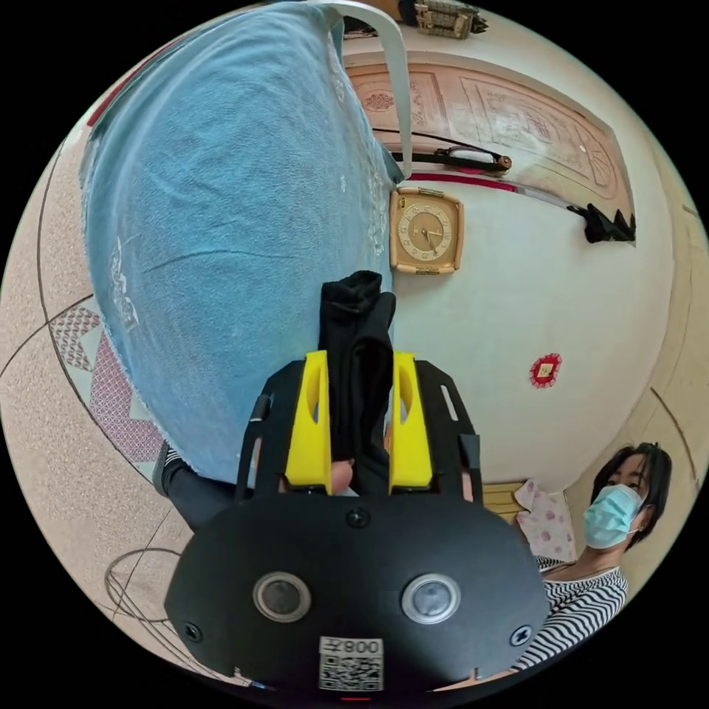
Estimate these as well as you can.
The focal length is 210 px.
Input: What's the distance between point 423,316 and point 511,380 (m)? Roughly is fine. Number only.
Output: 1.0
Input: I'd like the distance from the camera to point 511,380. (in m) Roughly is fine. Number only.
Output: 1.5
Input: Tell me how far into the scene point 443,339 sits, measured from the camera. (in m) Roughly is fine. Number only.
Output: 1.6
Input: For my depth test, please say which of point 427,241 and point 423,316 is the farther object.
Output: point 423,316
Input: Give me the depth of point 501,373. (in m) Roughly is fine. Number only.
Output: 1.6
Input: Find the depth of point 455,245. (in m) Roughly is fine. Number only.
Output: 1.3
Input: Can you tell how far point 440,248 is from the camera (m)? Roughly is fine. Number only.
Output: 1.3
